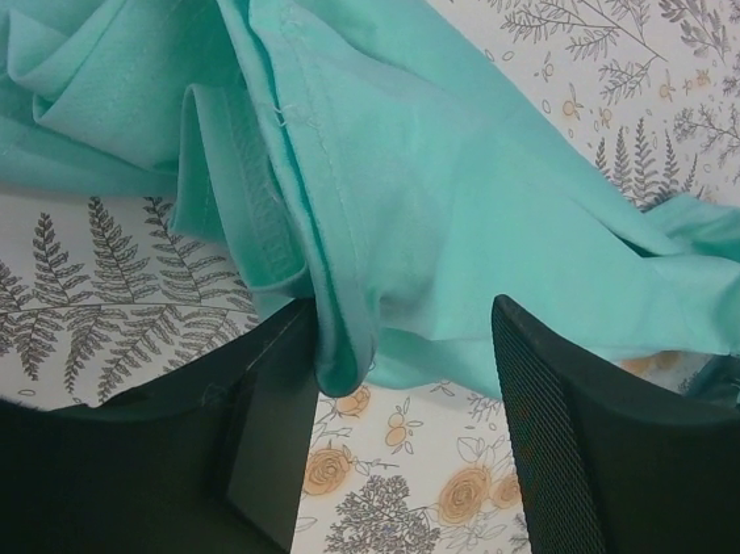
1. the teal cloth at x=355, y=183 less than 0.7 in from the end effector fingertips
no
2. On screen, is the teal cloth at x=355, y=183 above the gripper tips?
yes
